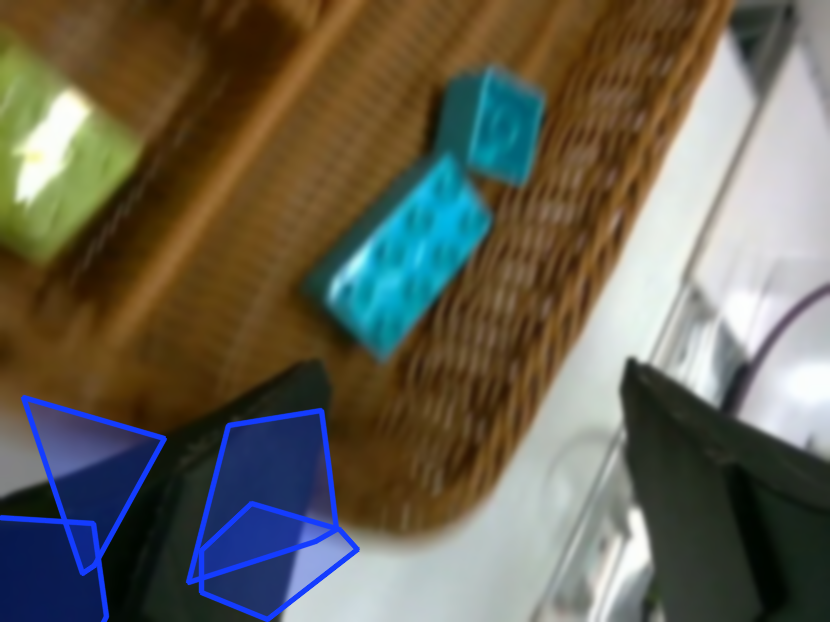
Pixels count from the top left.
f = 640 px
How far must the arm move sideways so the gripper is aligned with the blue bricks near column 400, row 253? Measured sideways from the fingers, the position of the blue bricks near column 400, row 253 is 2.5 centimeters left.
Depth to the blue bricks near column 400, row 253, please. The blue bricks near column 400, row 253 lies at roughly 20.7 centimeters from the camera.
